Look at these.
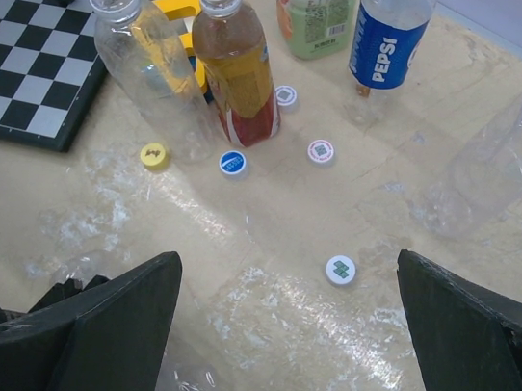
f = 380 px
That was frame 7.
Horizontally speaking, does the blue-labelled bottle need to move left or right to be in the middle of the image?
Left.
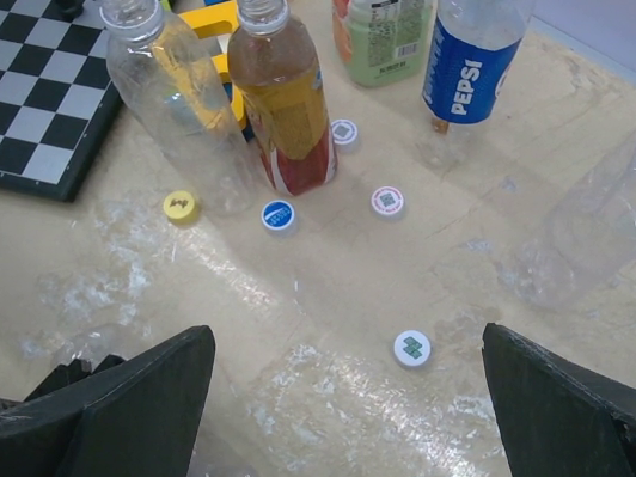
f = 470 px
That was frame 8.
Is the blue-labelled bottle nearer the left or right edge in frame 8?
Right.
